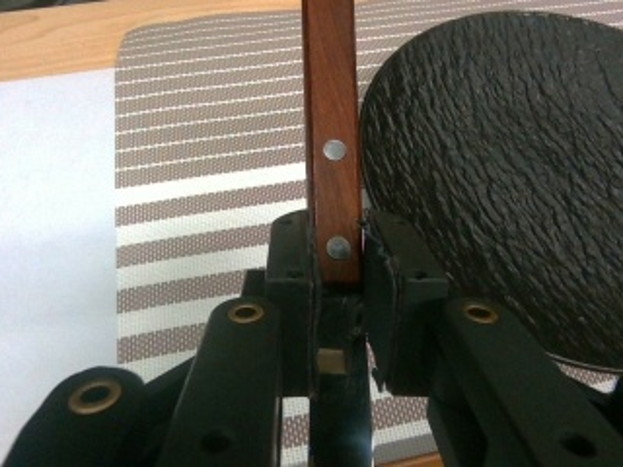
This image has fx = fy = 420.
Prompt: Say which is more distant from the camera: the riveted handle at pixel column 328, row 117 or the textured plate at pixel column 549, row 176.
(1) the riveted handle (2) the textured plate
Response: (2)

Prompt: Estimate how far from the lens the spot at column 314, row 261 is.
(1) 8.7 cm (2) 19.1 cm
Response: (1)

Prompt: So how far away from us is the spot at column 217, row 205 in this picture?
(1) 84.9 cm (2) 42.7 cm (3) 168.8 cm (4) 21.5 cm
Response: (4)

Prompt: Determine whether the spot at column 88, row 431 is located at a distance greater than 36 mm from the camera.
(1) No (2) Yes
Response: (2)

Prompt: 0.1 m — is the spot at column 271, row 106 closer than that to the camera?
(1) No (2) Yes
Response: (1)

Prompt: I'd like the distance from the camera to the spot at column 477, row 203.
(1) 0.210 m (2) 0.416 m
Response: (1)

